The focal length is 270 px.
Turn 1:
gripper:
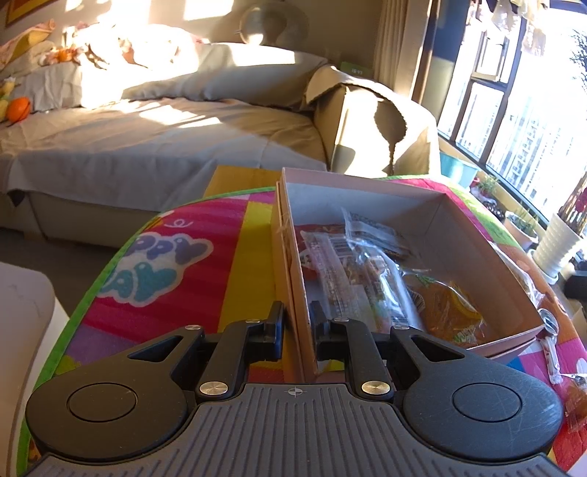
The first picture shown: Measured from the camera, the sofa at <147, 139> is 65 cm away.
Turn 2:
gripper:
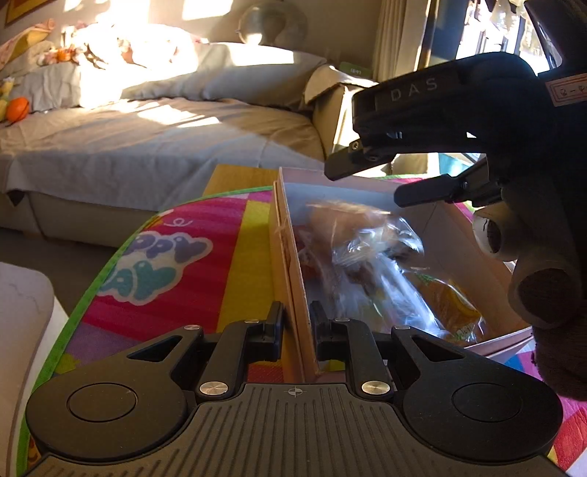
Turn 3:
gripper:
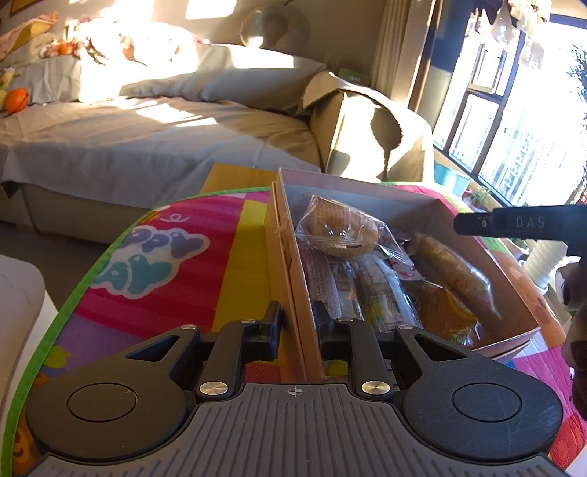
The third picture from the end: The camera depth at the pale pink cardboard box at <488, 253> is 20 cm.
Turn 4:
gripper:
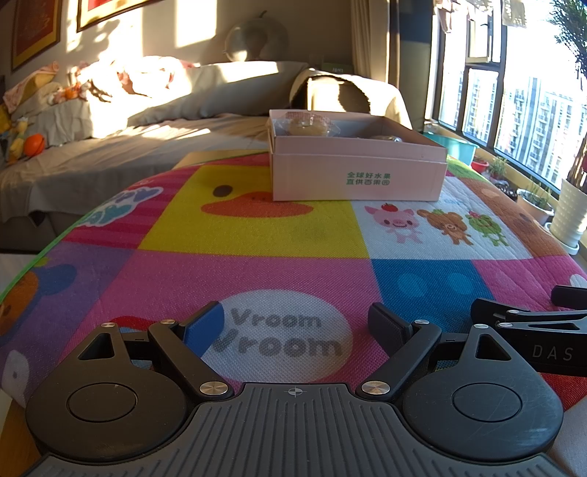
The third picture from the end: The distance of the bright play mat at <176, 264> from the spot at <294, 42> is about 127 cm.
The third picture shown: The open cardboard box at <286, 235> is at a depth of 17 cm.
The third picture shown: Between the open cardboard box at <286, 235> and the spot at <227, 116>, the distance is 84 cm.
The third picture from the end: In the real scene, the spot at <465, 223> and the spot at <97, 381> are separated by 30 cm, point to point.
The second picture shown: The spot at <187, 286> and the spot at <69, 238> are 94 cm apart.
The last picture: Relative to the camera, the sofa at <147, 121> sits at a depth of 117 cm.
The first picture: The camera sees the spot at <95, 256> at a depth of 79 cm.
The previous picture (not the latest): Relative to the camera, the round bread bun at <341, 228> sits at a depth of 19 cm.
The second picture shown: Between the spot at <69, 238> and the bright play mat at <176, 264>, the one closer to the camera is the bright play mat at <176, 264>.
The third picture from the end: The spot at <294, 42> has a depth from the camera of 105 cm.
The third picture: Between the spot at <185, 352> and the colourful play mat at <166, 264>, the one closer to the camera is the spot at <185, 352>.
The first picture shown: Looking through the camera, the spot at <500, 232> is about 39 cm away.
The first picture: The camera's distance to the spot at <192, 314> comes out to 19 cm.
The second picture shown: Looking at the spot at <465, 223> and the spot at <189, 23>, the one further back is the spot at <189, 23>.
